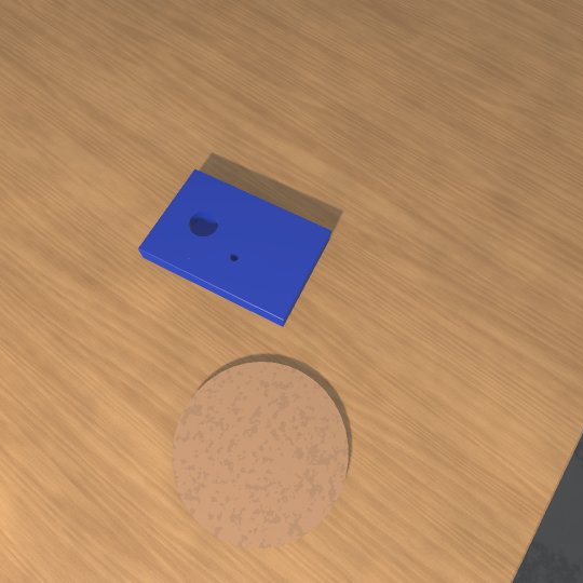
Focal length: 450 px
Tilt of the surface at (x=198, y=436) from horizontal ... 0°
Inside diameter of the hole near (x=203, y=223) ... 2.0 centimeters
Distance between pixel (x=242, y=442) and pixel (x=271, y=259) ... 11.7 centimeters
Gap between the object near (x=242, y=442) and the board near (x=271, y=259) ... 2.5 centimeters
